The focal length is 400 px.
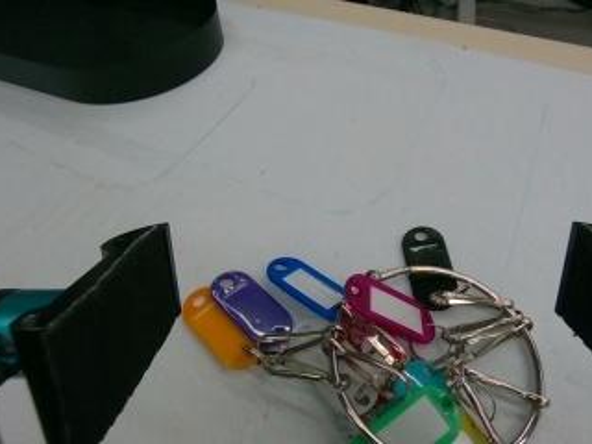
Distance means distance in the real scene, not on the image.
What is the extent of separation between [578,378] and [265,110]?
0.240 meters

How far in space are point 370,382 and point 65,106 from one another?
29.8 centimetres

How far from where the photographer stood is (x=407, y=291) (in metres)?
0.191

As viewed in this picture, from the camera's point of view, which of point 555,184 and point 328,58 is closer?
point 555,184

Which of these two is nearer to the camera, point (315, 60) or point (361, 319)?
point (361, 319)

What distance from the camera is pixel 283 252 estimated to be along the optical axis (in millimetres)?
212

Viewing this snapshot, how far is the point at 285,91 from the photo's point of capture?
30.2 cm

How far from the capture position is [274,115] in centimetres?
28.5

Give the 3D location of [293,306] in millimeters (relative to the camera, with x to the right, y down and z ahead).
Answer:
(-1, 40, 192)

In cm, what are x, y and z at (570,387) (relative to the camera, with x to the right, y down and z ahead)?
(11.3, 6.8, 15.7)

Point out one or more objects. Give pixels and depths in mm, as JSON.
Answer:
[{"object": "black tag", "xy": [426, 252], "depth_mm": 201}]

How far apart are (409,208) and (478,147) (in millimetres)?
69

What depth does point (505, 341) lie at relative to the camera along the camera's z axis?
0.563 feet

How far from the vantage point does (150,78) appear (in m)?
0.301

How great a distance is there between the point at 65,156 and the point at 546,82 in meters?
0.342

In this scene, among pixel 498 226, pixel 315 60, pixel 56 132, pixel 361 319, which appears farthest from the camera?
pixel 315 60

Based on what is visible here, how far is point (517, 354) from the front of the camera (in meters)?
0.168

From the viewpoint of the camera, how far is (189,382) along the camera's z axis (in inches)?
6.92
